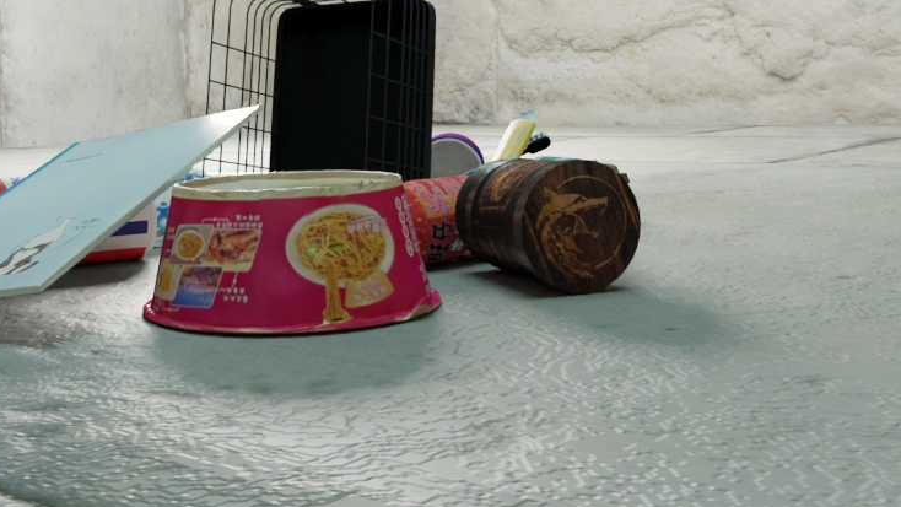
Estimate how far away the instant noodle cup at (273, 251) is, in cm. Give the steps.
Edges: (143, 305), (440, 303)
Real size: about 17.7 cm
Apparent size = sqrt((440 - 143)^2 + (305 - 303)^2) = 297 px
Focal length: about 1130 px
Distance = focal length * real size / apparent size = 1130 * 17.7 / 297 = 67.3 cm
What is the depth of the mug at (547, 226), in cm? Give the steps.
Edges: (456, 226), (640, 226)
Real size: about 11.9 cm
Apparent size = 640 - 456 = 184 px
Distance = focal length * real size / apparent size = 1130 * 11.9 / 184 = 73.1 cm
